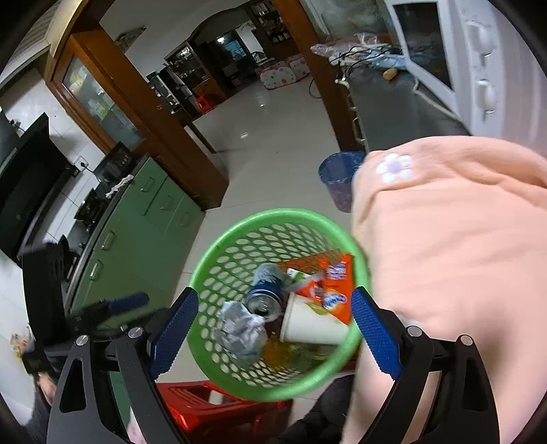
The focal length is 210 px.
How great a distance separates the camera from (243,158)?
2014 mm

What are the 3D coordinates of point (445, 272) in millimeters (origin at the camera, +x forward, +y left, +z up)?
(133, -148, -34)

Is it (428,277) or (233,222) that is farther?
(233,222)

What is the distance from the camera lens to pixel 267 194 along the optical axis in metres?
1.519

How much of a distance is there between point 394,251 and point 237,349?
0.245 metres

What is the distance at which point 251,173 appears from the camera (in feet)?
5.810

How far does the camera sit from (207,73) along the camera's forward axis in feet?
11.729

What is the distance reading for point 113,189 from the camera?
1.085m

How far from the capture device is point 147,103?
105.5 cm

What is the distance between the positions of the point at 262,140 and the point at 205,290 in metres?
2.046

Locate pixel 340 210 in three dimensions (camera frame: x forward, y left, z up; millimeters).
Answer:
(1150, -384, 124)

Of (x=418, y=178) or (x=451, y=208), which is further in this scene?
(x=418, y=178)

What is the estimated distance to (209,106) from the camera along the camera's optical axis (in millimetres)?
4012

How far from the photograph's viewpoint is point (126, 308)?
196 mm

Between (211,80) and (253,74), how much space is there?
111.5cm

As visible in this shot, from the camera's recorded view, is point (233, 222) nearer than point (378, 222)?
No

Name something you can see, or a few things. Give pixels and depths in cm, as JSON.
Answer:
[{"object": "cup", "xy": [308, 324], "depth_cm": 23.8}, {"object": "wrapper", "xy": [335, 290], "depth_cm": 22.5}]

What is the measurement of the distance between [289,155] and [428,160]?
5.290 feet
